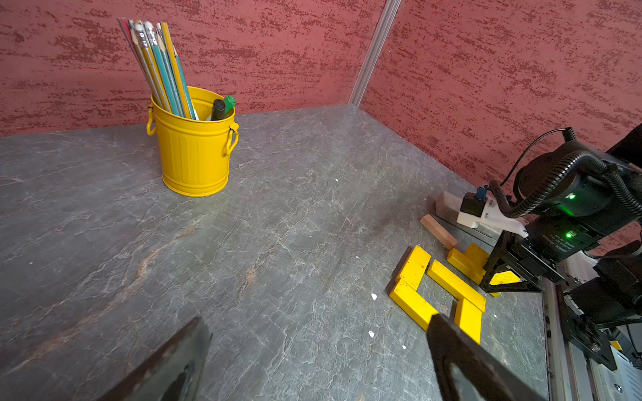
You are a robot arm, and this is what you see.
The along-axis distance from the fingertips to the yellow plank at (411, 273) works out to 20.3 cm.
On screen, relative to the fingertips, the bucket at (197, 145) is higher.
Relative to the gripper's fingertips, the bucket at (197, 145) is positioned 15.4 cm to the left, 1.5 cm up and 22.1 cm forward.
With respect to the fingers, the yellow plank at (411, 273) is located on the right.
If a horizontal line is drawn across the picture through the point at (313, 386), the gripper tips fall above it.
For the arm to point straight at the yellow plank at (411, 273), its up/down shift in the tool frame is 17.0 cm down.
